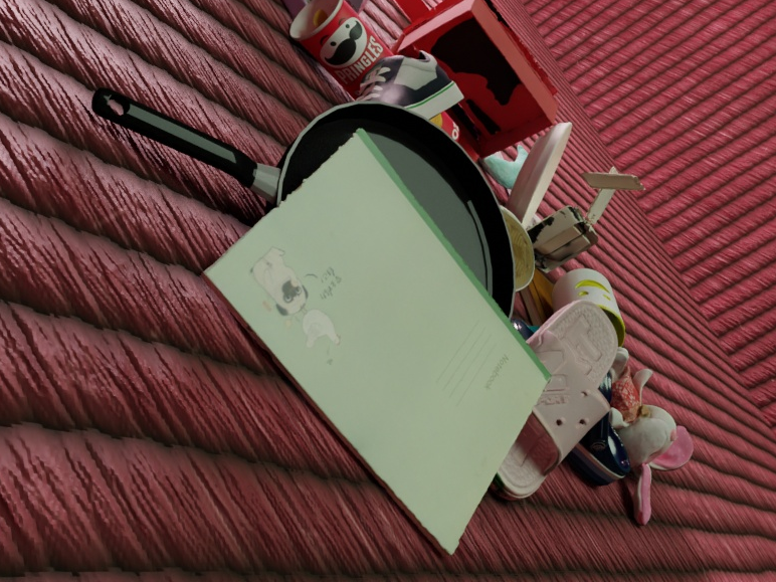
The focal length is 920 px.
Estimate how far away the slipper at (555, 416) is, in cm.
82.1
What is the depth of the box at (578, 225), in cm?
129.9
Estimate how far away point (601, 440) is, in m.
0.901
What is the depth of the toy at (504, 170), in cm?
141.6
